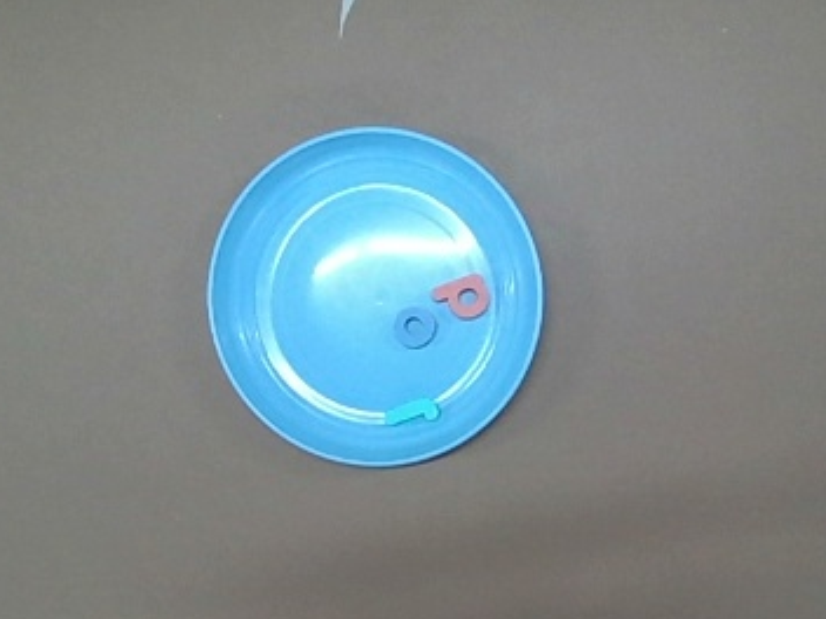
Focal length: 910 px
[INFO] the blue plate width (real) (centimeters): 19.8
